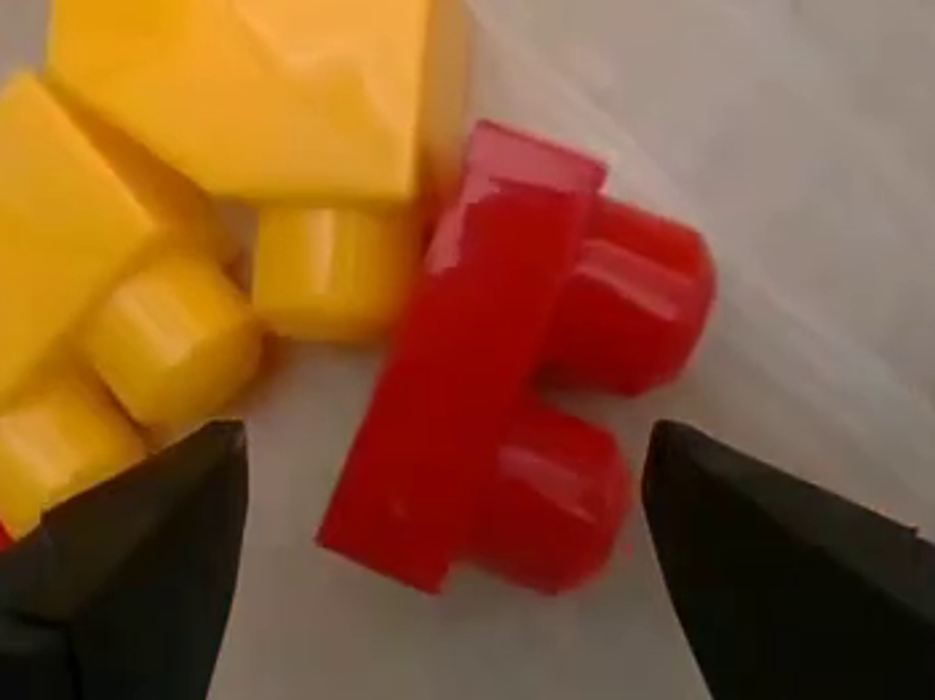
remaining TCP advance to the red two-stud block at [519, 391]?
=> Approx. 1.2 cm.
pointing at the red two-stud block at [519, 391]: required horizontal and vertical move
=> That's 0.9 cm to the right and 0.2 cm up.
